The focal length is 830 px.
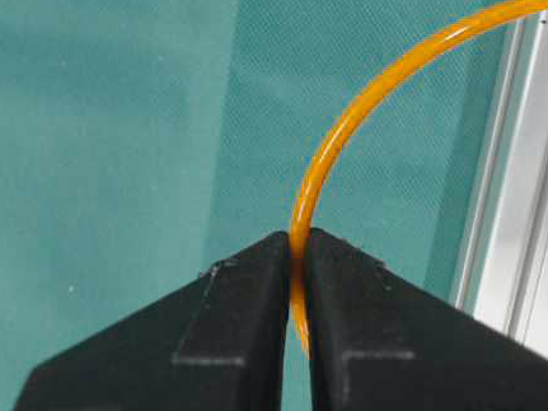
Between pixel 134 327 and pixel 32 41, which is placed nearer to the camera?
pixel 134 327

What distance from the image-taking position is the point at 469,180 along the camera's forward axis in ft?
0.93

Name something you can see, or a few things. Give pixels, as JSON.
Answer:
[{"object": "rubber", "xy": [332, 143]}]

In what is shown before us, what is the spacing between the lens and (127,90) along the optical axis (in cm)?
27.2

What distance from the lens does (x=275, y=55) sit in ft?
0.89

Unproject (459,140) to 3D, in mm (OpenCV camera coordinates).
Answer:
(63, -22, 281)

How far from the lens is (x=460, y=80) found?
0.28m

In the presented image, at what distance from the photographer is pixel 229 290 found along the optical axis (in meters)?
0.11

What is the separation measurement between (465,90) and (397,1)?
38 mm

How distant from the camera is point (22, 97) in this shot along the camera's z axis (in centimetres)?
27.1

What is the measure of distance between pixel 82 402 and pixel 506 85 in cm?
22.1

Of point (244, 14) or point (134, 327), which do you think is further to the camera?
point (244, 14)

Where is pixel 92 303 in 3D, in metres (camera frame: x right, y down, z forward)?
(-0.063, 0.034, 0.287)

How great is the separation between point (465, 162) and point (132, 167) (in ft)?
0.37

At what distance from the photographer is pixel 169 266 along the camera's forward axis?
0.29 meters

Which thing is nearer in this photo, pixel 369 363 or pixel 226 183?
pixel 369 363

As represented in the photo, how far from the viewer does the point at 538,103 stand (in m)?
0.25

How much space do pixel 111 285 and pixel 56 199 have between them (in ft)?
0.11
